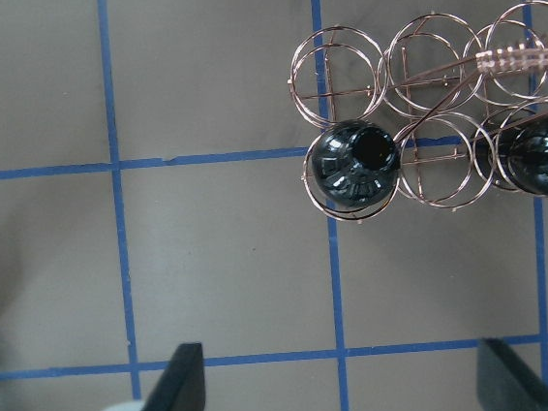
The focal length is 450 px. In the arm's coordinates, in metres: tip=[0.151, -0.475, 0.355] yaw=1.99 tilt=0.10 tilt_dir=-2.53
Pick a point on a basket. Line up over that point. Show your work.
Basket: pixel (331, 67)
Going straight down, the gripper lands at: (322, 234)
Gap right in the image: about 0.015 m
Gap up in the image: about 0.190 m
Image right, in the arm's axes = (cos(yaw), sin(yaw)) = (cos(1.99), sin(1.99)) = (-0.407, 0.913)
Image up, in the arm's axes = (-sin(yaw), cos(yaw)) = (-0.913, -0.407)
Move = gap right * image right + gap up * image up = 0.015 * (-0.407, 0.913) + 0.190 * (-0.913, -0.407) = (-0.180, -0.064) m
Goal = tip + move = (0.151, -0.475) + (-0.180, -0.064) = (-0.029, -0.539) m
Distance to move = sqrt((-0.180)^2 + (-0.064)^2) = 0.191 m
Lined up already (within 0.02 m)? 0.191 >= 0.02, so no
